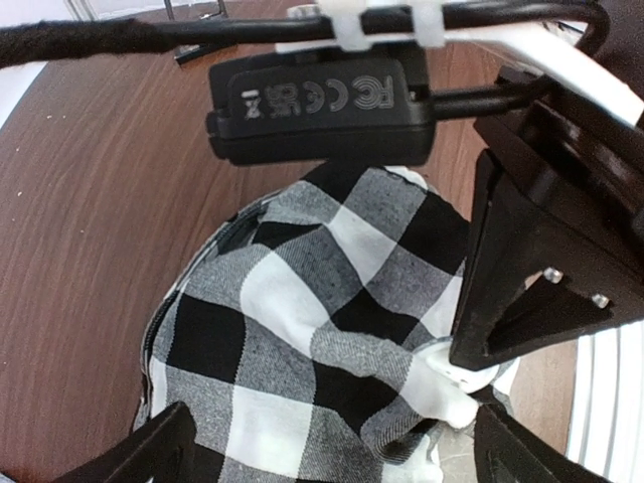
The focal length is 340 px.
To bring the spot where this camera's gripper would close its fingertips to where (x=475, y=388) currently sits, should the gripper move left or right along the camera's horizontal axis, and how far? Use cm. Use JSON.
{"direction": "right", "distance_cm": 6.1}

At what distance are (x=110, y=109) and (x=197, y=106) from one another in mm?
115

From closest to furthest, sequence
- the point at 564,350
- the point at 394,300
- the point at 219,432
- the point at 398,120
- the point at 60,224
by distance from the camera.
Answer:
the point at 398,120, the point at 219,432, the point at 394,300, the point at 564,350, the point at 60,224

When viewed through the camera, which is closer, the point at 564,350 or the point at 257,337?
the point at 257,337

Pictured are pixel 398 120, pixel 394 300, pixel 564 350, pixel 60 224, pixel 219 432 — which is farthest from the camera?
pixel 60 224

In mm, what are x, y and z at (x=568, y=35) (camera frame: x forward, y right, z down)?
(320, 325, -296)

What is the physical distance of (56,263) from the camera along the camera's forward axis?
0.749 feet

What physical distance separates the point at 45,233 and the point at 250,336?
0.825ft

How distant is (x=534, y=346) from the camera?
0.10 metres

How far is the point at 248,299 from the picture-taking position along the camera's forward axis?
0.15m

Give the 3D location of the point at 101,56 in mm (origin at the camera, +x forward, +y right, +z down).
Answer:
(334, -310, -264)

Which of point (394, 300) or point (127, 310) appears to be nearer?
point (394, 300)

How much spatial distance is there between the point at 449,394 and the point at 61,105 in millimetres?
487

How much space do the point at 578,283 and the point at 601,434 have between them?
21.8cm

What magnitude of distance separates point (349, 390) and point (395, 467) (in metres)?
0.04

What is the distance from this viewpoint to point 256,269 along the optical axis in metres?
0.16

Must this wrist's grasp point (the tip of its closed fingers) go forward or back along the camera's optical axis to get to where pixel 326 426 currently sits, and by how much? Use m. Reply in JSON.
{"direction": "forward", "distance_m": 0.049}

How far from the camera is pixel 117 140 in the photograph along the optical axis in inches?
10.74

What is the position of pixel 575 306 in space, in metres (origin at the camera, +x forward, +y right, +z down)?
(0.092, 0.081, 0.018)

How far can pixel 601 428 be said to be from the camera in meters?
0.17

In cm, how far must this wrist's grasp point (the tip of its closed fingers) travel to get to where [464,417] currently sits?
5.9

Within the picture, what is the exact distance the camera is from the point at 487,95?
0.231 ft

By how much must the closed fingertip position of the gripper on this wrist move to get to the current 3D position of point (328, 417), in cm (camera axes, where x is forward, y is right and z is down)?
(5.1, -0.2, 2.3)

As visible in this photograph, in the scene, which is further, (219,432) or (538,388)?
(538,388)

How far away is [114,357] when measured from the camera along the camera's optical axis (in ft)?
0.66

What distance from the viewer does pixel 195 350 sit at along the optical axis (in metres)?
0.15

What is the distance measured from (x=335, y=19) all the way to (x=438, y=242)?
6.20 inches
